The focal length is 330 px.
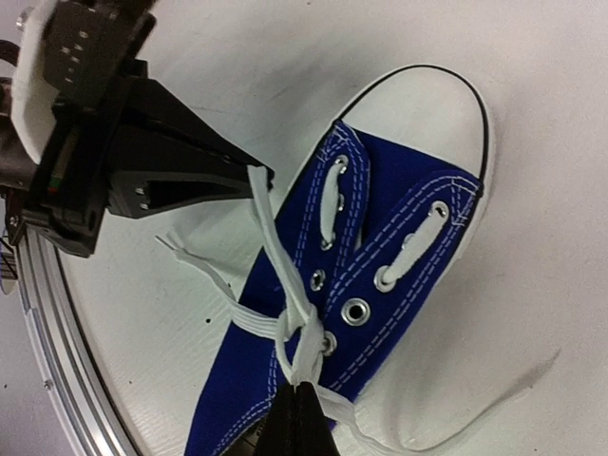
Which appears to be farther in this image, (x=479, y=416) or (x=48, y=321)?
(x=48, y=321)

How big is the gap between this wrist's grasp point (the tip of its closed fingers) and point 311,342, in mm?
27

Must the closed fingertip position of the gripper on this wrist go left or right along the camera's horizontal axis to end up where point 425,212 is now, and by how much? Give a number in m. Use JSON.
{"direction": "right", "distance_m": 0.046}

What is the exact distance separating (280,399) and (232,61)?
236 mm

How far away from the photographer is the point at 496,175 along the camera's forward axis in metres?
0.15

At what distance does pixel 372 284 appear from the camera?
0.12 m

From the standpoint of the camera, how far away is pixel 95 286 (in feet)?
0.81

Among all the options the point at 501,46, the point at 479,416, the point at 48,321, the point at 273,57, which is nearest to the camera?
the point at 479,416

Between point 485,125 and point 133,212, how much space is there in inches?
7.75

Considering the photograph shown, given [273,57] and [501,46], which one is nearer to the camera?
[501,46]

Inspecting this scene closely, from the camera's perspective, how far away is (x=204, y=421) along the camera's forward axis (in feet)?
0.47

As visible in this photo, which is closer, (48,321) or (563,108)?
(563,108)

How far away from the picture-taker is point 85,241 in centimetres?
12.3

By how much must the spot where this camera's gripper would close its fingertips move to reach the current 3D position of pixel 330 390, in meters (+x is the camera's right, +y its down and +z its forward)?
(0.011, 0.013, 0.025)

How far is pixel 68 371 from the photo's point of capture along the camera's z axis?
0.759 feet

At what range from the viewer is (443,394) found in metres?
0.14

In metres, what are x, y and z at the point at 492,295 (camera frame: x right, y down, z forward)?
(0.099, 0.034, 0.143)

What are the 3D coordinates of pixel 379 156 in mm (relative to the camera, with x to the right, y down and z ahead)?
(35, -31, 135)

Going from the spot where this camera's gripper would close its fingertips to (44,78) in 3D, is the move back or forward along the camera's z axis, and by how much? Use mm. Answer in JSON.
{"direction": "back", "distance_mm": 26}

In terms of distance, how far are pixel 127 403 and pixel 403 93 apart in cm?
30.2

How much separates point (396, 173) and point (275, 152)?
94 mm

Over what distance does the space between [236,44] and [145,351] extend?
0.25m

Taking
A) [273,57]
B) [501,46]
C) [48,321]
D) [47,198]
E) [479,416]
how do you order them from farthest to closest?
[48,321], [273,57], [501,46], [479,416], [47,198]

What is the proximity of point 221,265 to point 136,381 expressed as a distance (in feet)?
0.41

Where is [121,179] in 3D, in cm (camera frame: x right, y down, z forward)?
(-7.2, -2.0, 12.0)

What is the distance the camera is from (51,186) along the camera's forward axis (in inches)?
3.88

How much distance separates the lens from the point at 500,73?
0.16 meters
